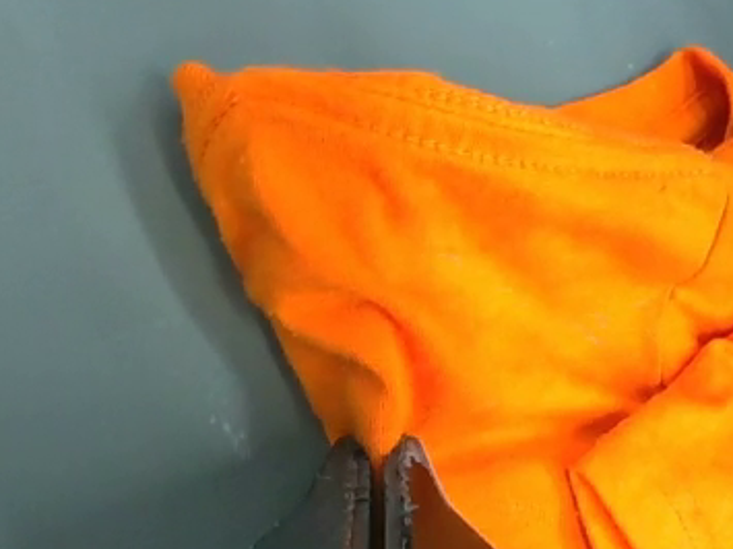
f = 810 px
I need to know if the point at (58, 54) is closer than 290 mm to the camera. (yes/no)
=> yes
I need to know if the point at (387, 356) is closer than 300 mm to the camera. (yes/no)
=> yes
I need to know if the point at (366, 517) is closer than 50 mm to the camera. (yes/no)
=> no
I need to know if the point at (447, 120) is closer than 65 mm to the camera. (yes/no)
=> no
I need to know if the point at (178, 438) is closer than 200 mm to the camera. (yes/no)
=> yes
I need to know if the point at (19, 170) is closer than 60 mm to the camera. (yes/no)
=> no
